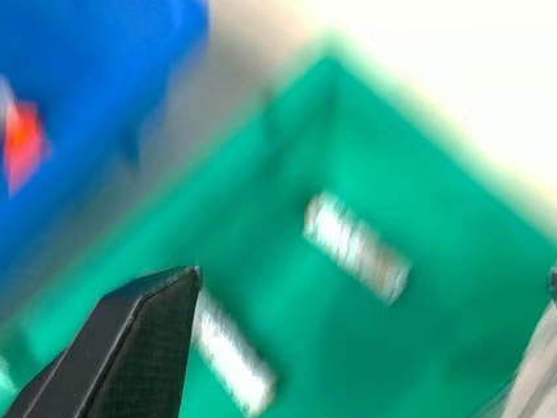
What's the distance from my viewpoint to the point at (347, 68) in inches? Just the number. 7.0
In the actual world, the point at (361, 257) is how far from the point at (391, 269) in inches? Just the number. 0.5
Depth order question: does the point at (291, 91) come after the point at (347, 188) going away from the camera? No
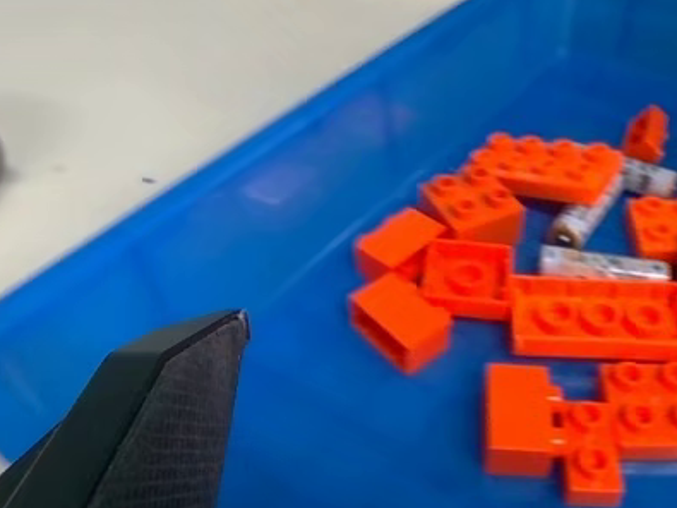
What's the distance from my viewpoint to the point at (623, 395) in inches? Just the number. 7.7
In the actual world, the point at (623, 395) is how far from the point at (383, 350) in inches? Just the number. 3.1
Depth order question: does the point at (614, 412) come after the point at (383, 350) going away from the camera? No
